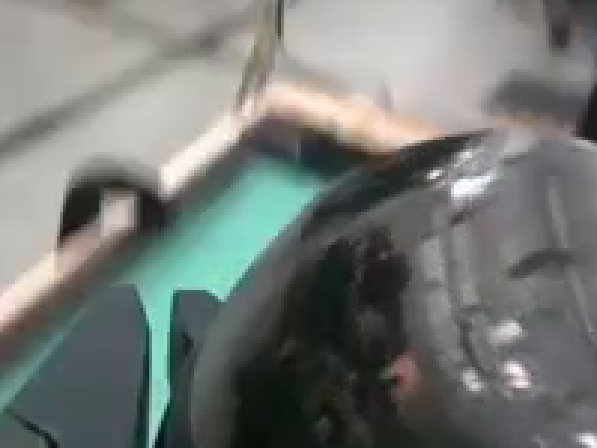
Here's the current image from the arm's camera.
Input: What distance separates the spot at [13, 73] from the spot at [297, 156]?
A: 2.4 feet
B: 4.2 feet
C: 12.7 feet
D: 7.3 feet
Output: D
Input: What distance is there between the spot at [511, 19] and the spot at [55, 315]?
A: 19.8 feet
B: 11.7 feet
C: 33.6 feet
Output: B
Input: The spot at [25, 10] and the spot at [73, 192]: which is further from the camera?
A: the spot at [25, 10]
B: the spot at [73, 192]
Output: A
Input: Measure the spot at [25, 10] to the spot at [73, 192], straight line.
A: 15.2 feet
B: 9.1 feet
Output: B
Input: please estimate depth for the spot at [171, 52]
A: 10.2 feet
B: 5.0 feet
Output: A
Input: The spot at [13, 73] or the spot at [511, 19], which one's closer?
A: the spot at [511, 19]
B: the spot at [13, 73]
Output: B
